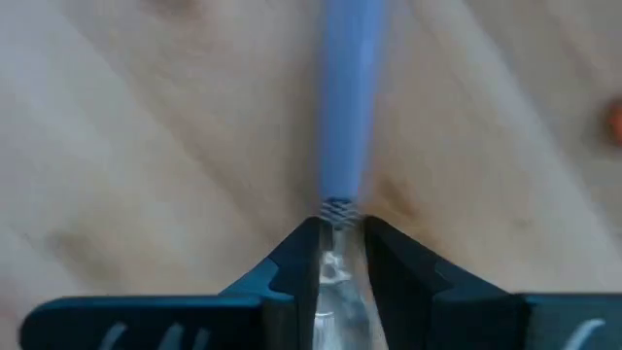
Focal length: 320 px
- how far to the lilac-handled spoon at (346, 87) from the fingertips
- My estimate: 48 millimeters.
